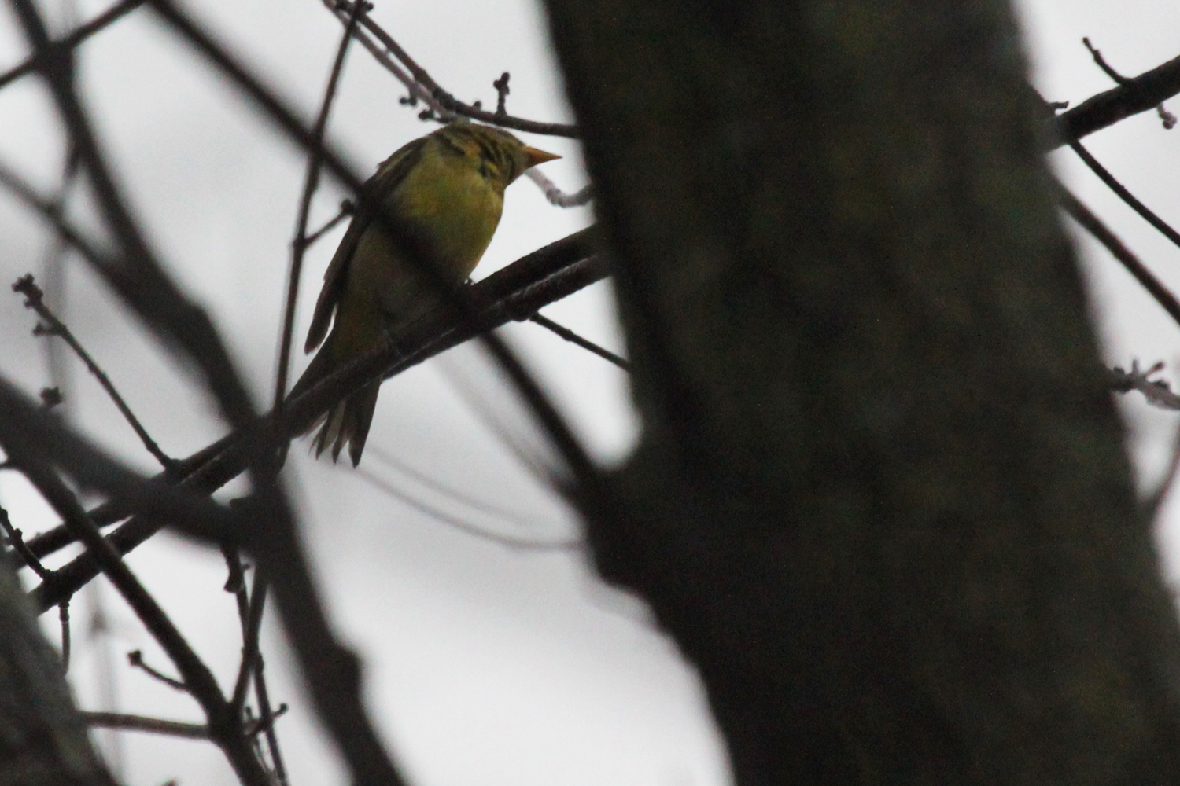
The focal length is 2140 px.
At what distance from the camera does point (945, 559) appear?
about 45 cm
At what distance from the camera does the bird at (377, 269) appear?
about 92 cm
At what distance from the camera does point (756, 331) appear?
about 45 cm
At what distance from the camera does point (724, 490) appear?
about 45 cm
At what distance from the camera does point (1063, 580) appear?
about 44 cm
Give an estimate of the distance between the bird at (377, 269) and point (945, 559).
about 51 cm
